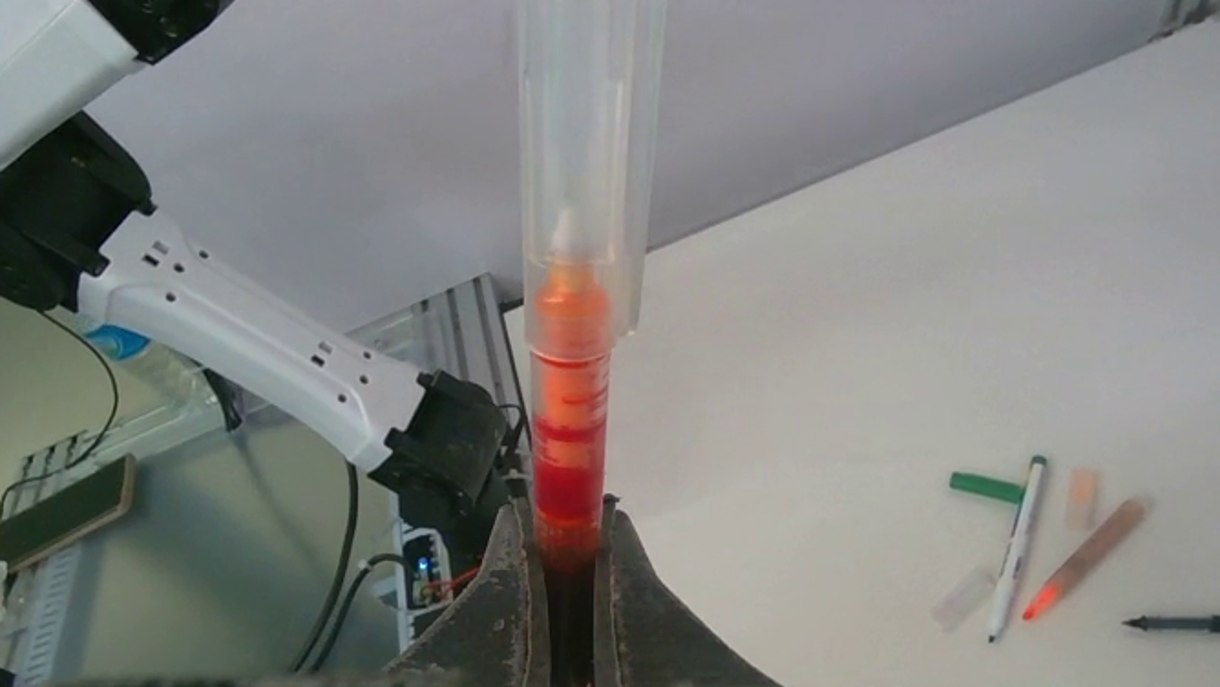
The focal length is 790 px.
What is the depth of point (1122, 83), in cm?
70.1
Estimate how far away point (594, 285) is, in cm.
9.0
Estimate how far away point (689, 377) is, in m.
0.653
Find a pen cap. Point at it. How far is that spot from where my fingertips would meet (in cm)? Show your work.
Where the fingertips would meet: at (575, 521), depth ~ 14.9 cm
Pen cap: at (590, 33), depth ~ 7.3 cm
Ahead = object depth - fingertip depth = 7.3 - 14.9 = -7.6 cm
Right of the fingertips ~ 0.2 cm
Down from the fingertips ~ -5.4 cm
Distance = sqrt(ahead**2 + right**2 + down**2) = sqrt((-7.6)**2 + 0.2**2 + (-5.4)**2) = 9.3 cm
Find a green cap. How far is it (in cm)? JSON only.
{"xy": [972, 485], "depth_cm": 51.4}
